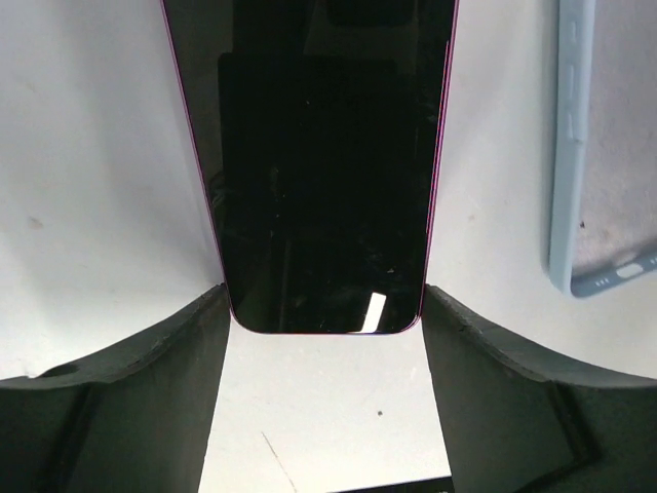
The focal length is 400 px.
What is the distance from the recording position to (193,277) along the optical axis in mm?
144

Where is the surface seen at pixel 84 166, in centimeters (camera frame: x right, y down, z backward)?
(-7.3, -2.4, -11.9)

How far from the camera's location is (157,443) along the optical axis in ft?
0.283

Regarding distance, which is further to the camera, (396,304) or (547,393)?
(396,304)

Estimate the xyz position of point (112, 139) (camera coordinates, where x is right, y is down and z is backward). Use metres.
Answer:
(-0.064, -0.032, -0.117)

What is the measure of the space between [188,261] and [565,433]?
0.120 metres

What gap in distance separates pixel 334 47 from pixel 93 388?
0.094 m

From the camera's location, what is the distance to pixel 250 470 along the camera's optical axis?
214 mm

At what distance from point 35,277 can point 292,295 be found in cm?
8.5

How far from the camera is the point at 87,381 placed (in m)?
0.065

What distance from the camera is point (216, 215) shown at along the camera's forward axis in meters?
0.128

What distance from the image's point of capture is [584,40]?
0.419 ft

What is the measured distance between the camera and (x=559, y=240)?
168 millimetres

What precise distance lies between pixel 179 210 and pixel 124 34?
0.168ft

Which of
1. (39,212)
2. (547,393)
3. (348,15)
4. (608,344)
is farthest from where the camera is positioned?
(608,344)

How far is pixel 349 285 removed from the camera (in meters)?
0.141

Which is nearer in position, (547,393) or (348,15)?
(547,393)
